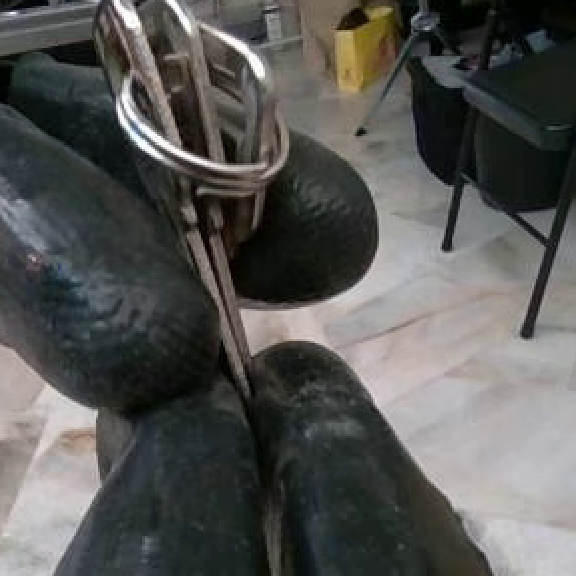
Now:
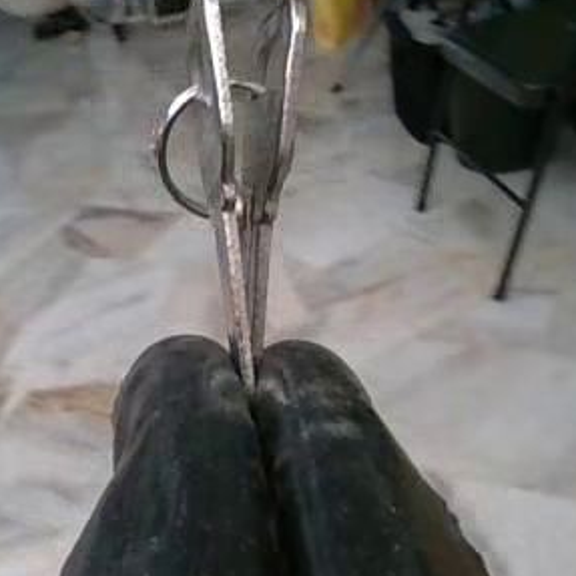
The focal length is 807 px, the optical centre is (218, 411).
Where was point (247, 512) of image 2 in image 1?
on the gripper
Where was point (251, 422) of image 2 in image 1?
on the gripper
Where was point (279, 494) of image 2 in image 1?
on the gripper
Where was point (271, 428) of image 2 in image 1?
on the gripper
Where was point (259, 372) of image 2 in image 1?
on the gripper
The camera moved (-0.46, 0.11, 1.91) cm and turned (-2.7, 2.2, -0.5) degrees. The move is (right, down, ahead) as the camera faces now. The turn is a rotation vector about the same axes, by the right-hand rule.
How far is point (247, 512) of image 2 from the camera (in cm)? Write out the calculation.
In image 1: it moves with the camera, so can't triangulate
Estimated depth ≈ 6.3 cm
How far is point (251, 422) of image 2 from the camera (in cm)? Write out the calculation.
In image 1: it moves with the camera, so can't triangulate
Estimated depth ≈ 7.5 cm
